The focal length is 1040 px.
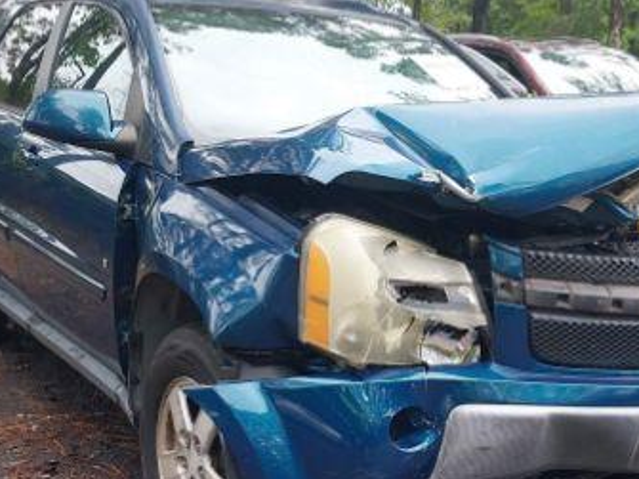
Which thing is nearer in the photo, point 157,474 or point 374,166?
point 374,166

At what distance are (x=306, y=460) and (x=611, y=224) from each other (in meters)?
1.13

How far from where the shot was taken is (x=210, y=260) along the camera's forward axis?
292cm

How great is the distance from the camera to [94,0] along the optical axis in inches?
174

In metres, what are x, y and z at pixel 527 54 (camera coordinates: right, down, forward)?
(1.84, -1.63, 9.19)

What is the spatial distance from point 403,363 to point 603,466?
1.99ft

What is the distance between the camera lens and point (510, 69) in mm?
9101

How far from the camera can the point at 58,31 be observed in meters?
4.72

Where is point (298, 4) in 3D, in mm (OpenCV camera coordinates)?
(-88, -1025, 4633)

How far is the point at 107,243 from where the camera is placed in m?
3.63

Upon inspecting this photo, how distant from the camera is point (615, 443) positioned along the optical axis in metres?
2.60

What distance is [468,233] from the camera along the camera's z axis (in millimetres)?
2756

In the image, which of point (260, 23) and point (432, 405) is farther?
point (260, 23)

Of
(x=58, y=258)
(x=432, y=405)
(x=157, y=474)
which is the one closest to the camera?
(x=432, y=405)

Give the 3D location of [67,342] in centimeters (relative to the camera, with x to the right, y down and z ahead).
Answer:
(-101, 41, 420)

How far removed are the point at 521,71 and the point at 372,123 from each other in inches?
249

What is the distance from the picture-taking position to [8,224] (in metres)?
4.78

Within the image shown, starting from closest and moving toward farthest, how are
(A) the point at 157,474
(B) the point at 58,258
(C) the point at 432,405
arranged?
(C) the point at 432,405
(A) the point at 157,474
(B) the point at 58,258

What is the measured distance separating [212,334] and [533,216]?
921 millimetres

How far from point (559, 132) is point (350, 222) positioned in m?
0.65

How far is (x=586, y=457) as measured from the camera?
2.59m

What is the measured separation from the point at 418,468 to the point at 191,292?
2.85 ft

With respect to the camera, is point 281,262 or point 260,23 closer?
point 281,262
